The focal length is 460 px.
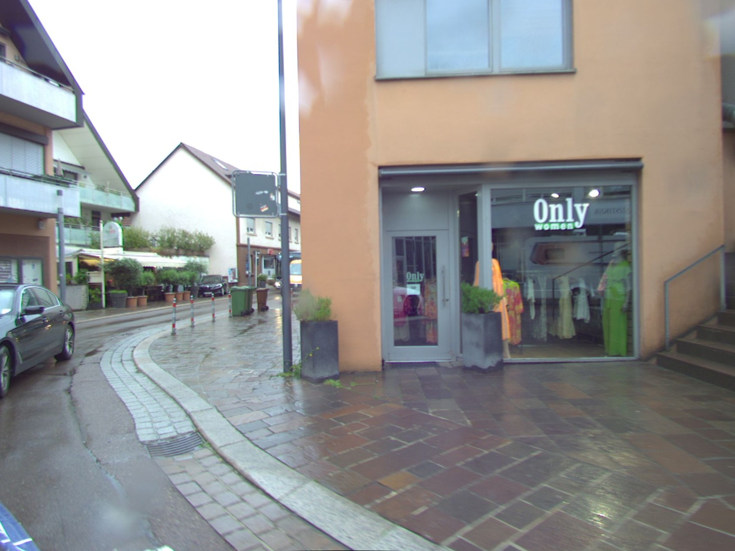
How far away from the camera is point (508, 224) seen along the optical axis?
21.9ft

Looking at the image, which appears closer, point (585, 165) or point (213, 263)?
point (585, 165)

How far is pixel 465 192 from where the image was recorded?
709cm

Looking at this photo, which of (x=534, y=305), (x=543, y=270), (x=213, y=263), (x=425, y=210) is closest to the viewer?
(x=425, y=210)

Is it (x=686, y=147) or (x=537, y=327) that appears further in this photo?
(x=537, y=327)

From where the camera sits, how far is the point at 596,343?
8719 mm

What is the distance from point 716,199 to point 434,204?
389cm

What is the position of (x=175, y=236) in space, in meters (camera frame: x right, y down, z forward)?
(-12.79, -2.52, 30.05)

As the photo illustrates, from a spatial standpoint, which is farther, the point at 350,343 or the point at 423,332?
the point at 423,332

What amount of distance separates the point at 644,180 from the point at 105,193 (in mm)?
34014

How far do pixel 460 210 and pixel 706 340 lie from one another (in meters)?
3.66

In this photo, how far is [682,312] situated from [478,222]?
10.7 feet

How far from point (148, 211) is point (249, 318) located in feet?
74.4

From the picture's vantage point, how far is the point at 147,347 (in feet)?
33.0

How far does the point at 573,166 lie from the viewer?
256 inches

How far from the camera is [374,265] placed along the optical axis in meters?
6.60

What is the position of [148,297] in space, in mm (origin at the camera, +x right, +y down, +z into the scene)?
(-12269, 1203, 25131)

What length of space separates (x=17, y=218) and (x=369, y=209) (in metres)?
16.2

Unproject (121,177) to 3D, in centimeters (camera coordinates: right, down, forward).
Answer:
(-1823, -704, 3320)

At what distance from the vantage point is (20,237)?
1646 centimetres

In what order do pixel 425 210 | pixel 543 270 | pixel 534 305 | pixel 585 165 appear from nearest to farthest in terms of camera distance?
pixel 585 165
pixel 425 210
pixel 534 305
pixel 543 270

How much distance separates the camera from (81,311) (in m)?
21.3

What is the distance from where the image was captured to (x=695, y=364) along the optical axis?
5.82 metres
